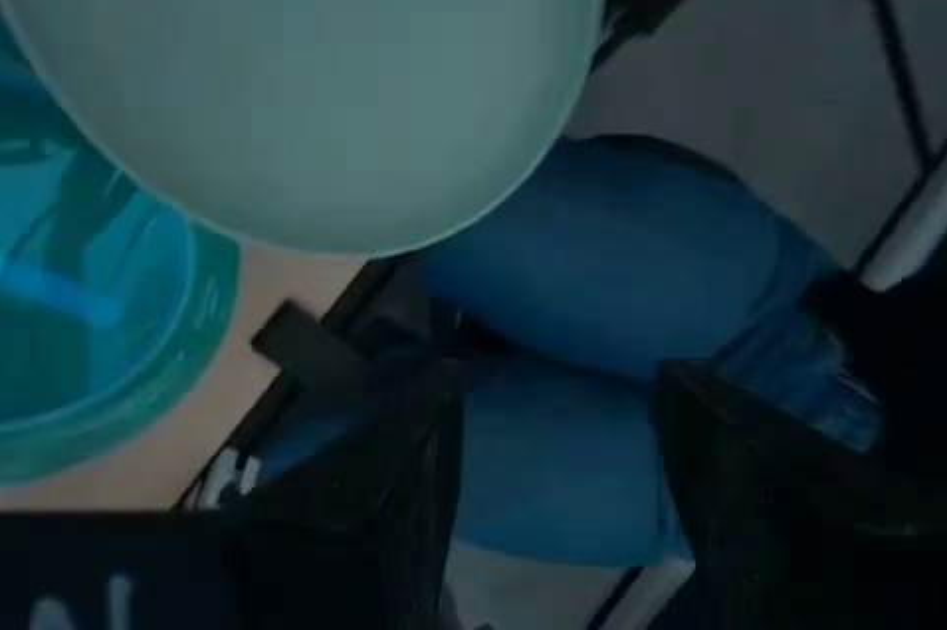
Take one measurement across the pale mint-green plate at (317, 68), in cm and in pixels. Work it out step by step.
True size ≈ 19.8 cm
Edge pixels: (48, 86), (579, 86)
Size in the image = 579 − 48 = 531 px
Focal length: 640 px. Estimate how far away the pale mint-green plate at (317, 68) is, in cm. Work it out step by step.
Depth = focal length × true size ÷ size in the image = 640 × 19.8 ÷ 531 = 23.9 cm
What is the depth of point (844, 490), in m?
0.063
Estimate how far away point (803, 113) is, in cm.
179.9
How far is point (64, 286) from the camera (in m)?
0.231
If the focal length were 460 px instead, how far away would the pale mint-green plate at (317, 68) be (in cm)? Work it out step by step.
Depth = focal length × true size ÷ size in the image = 460 × 19.8 ÷ 531 = 17.2 cm
